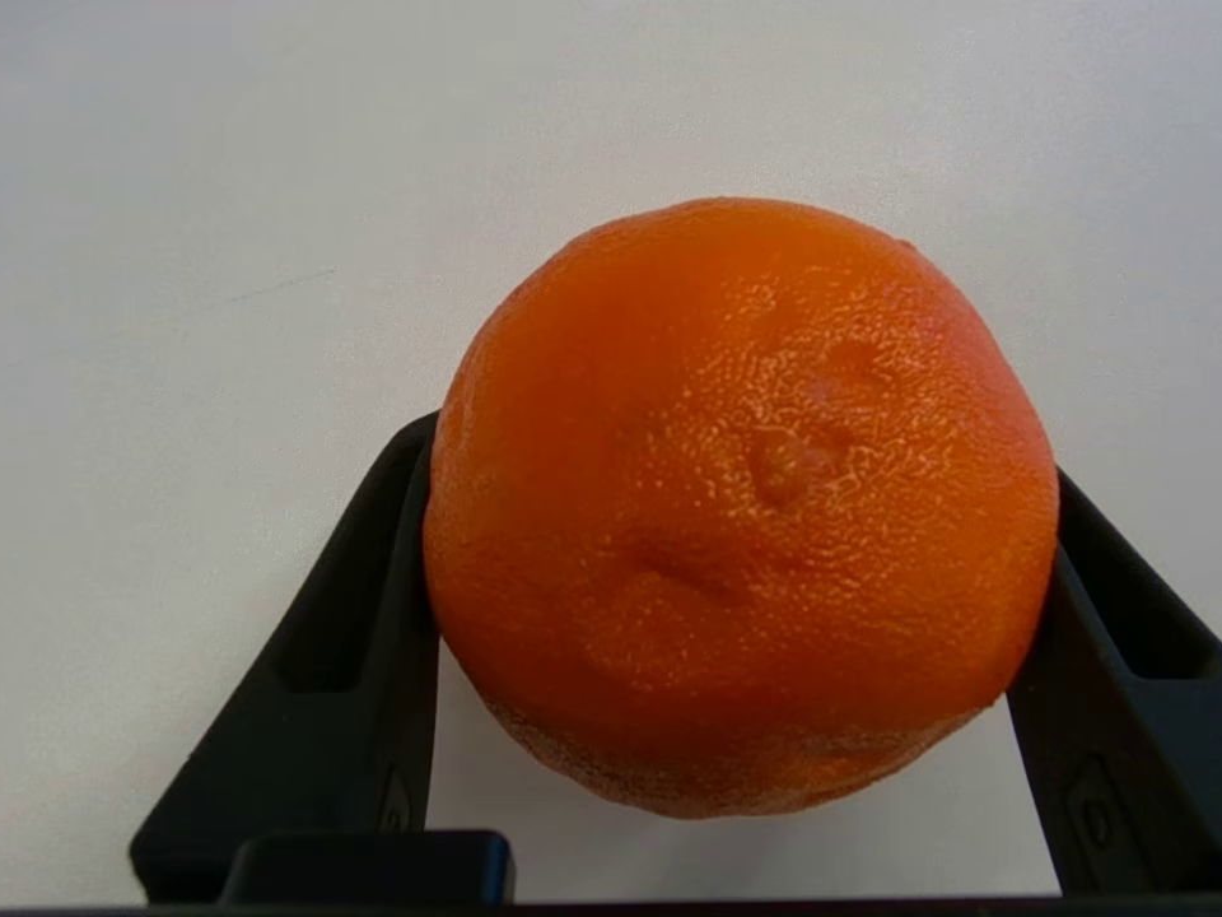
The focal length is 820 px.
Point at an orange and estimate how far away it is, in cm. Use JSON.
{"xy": [744, 511], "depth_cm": 6.8}
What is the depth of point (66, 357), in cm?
13.0
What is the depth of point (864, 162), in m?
0.16
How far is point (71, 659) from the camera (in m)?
0.12
